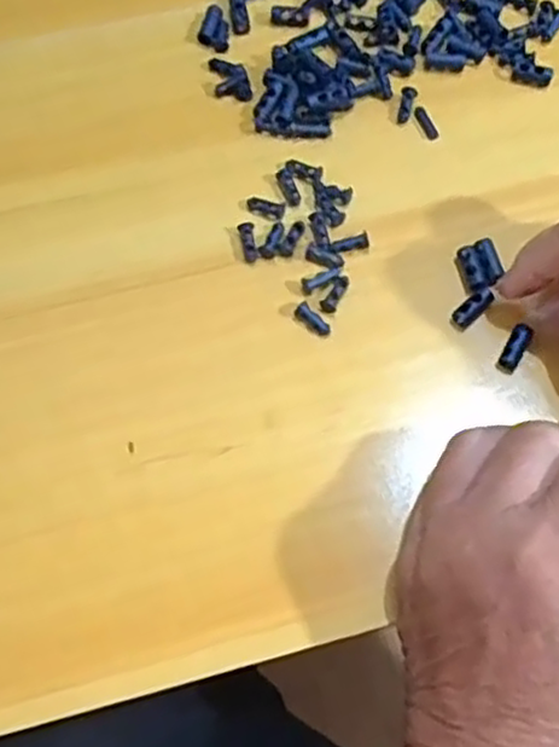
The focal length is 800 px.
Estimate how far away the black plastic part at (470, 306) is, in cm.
33.0
